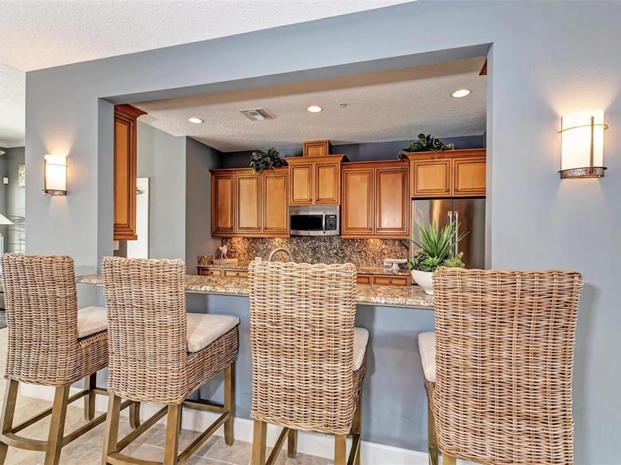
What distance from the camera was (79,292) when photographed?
8.59 ft

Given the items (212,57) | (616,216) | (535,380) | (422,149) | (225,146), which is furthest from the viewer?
(225,146)

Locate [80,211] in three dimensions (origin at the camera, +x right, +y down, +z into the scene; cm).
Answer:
(-169, -16, 255)

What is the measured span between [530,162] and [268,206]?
141 inches

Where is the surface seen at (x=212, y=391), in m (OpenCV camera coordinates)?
(-0.65, 1.06, 2.26)

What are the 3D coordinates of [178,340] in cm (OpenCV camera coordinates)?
(-59, 49, 155)

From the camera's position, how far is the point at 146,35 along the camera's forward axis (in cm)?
218

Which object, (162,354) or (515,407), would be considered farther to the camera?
(162,354)

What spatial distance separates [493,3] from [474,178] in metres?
2.32

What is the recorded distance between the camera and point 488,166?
1712 mm

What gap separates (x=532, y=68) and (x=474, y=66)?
84 cm

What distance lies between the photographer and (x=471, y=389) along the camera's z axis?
3.78ft

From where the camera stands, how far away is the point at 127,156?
9.49 feet

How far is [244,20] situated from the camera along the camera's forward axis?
1.99m

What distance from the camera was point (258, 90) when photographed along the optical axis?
2868mm

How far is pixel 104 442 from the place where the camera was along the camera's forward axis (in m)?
1.64

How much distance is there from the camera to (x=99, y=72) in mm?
2495

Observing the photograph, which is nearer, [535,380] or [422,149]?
[535,380]

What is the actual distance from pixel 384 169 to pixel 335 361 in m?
3.34

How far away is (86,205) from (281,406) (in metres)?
2.12

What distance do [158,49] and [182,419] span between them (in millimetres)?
2519

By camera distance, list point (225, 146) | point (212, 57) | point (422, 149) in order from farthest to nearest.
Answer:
point (225, 146)
point (422, 149)
point (212, 57)

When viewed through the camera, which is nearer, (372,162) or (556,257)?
(556,257)
